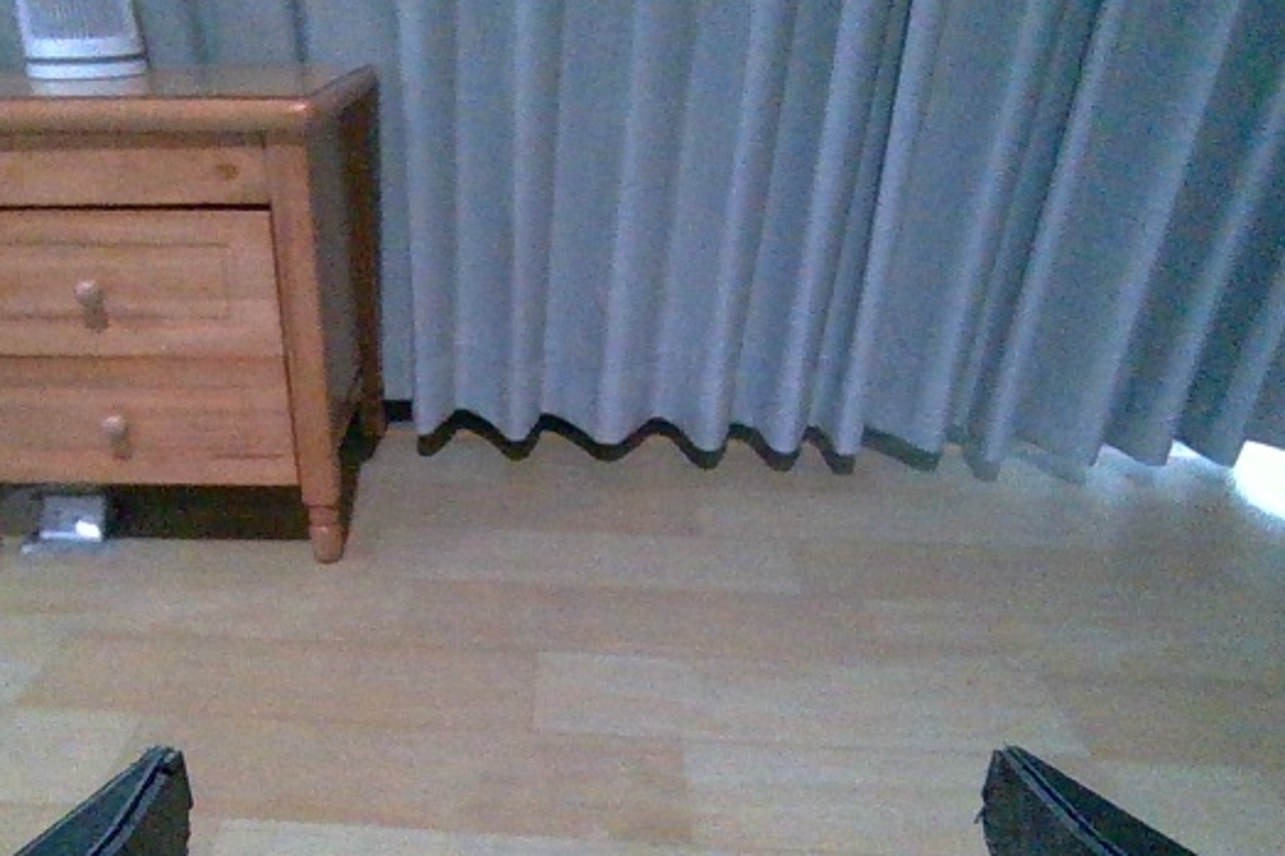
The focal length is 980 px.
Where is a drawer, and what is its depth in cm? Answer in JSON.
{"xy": [6, 283], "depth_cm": 94.5}
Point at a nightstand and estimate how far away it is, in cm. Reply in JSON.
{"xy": [126, 271], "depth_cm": 93.5}
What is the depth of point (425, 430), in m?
1.346
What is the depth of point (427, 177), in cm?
114.4
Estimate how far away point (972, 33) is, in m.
1.028
